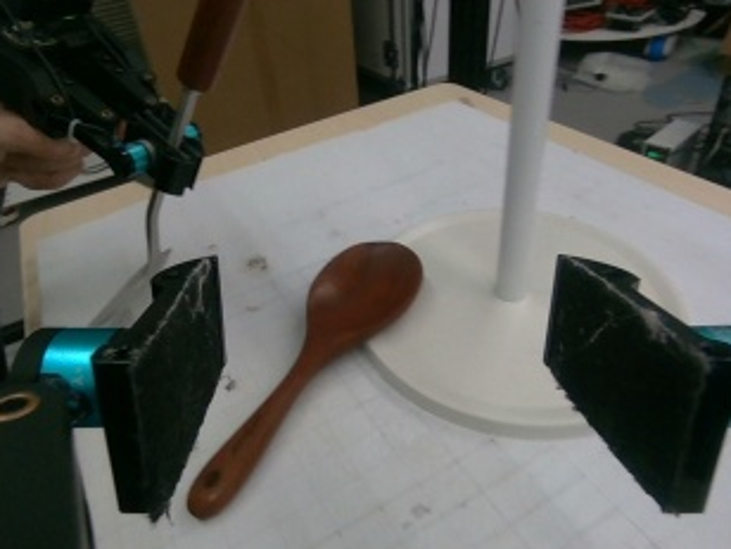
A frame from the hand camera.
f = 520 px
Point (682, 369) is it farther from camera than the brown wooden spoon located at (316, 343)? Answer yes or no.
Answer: No
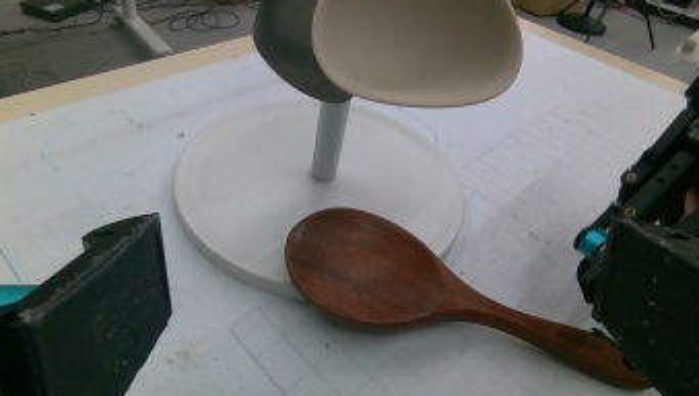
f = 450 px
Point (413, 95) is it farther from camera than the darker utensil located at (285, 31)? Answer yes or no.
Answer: No
